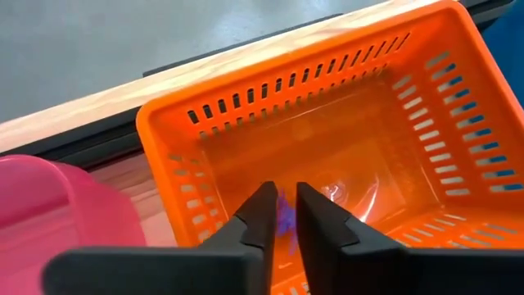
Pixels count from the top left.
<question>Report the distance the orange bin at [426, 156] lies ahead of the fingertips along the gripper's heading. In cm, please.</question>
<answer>Approx. 5.0 cm.</answer>
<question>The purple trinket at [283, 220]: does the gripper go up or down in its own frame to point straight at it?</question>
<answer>Shift down.</answer>
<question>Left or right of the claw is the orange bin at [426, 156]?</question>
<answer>It's right for the orange bin at [426, 156].</answer>
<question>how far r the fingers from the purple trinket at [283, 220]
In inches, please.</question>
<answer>Roughly 1.7 in.</answer>
